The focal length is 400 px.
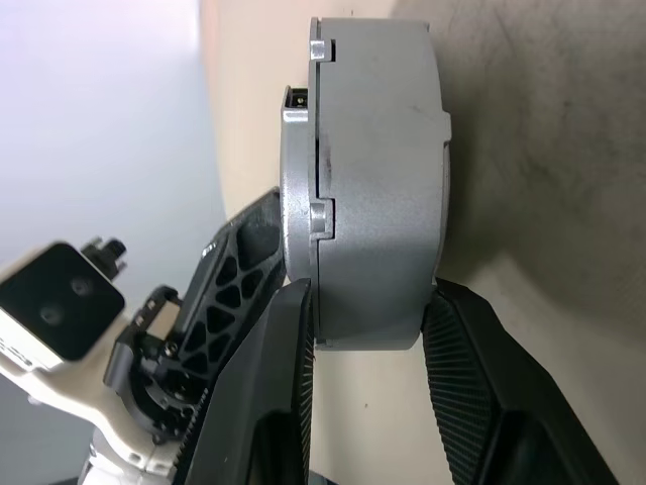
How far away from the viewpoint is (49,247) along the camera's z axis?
15.7 centimetres

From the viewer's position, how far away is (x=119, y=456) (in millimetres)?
170

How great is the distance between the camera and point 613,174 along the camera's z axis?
0.071 meters

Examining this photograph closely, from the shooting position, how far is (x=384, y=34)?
8.7 centimetres

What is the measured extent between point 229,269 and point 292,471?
0.239ft

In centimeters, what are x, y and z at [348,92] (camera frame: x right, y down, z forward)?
(0.6, -3.1, 8.2)

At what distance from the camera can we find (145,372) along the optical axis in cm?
14.7

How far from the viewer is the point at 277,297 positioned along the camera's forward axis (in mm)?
79

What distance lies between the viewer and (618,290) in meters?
0.074

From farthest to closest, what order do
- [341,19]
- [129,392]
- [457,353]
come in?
1. [129,392]
2. [341,19]
3. [457,353]

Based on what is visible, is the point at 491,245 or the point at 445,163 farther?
the point at 491,245

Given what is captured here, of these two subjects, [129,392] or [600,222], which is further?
[129,392]

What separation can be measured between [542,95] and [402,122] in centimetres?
3.2

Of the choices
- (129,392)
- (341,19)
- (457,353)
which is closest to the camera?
(457,353)

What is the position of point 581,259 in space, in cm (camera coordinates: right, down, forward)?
(5.3, 0.3, 7.9)

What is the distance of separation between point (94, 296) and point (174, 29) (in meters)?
0.586

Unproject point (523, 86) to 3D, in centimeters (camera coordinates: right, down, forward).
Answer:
(4.5, -3.5, 8.7)

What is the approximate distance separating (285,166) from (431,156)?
2.9 cm

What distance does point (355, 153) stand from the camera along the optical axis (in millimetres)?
78

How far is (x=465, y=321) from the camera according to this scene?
7.1cm

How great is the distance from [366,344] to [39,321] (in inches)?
4.93
